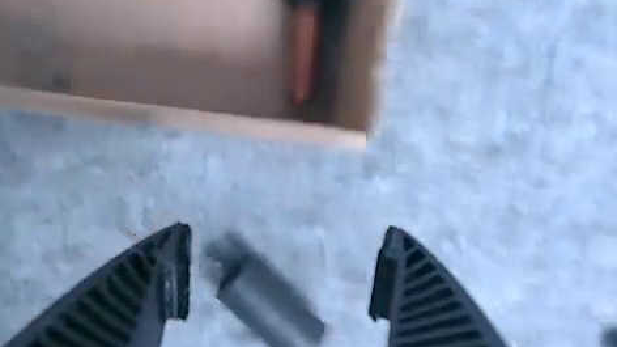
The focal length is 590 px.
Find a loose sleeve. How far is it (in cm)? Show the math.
Location: (266, 304)
Edge pixels: (239, 320), (283, 275)
Apparent span = √((283 - 239)² + (320 - 275)²) = 63 px
Actual span ≈ 1.9 cm
Distance = focal length × actual span / apparent span = 590 × 1.9 / 63 = 17.8 cm
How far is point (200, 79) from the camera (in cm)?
19.1
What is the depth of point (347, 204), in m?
0.191
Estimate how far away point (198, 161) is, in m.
0.192
